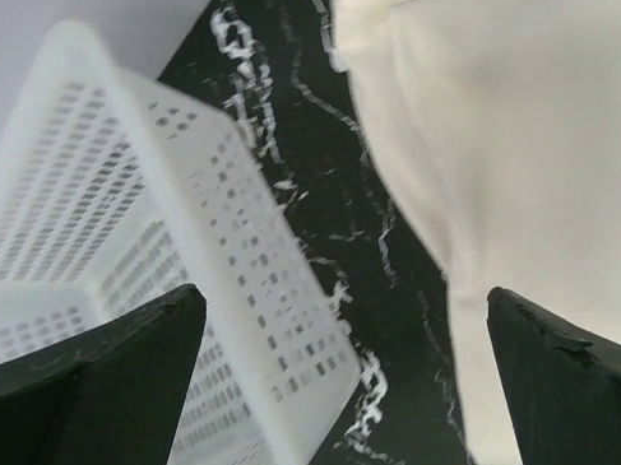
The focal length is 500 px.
Query: left or right for the cloth at 555,75
Result: Right
Query: After going 0.22 m forward, am I still short of the cloth at 555,75? Yes or no?
Result: No
